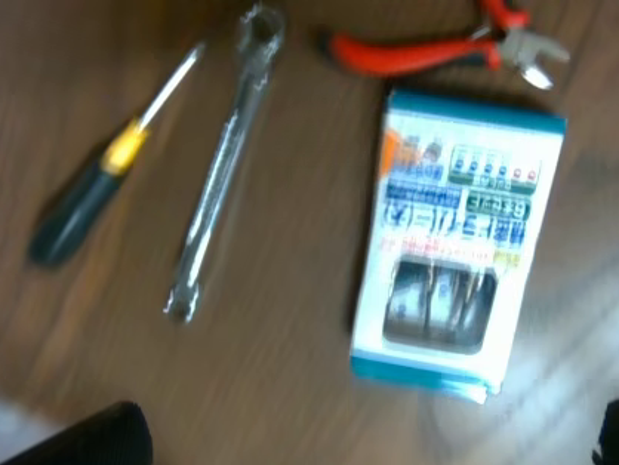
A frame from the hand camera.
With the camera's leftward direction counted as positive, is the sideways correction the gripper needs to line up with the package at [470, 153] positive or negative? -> Negative.
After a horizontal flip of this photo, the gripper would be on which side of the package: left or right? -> Right.
